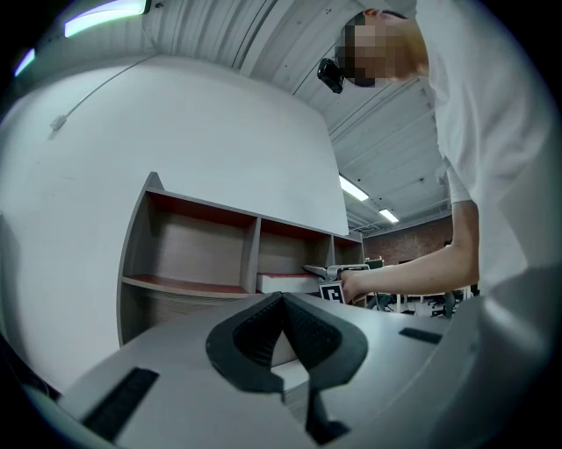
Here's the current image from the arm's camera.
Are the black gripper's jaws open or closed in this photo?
Mostly closed, tips apart
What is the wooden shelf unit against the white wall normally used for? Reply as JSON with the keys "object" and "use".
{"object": "shelf unit", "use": "storing and displaying things"}
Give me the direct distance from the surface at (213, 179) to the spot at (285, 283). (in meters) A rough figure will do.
~0.44m.
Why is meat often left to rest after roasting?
So it keeps its juices
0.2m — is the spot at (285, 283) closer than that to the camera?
No.
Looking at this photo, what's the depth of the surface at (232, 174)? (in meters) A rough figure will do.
~0.50m.
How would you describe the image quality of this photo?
It is a wide fisheye view with dark, rounded corners and strong distortion at the edges.
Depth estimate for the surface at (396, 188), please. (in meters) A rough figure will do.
~2.43m.
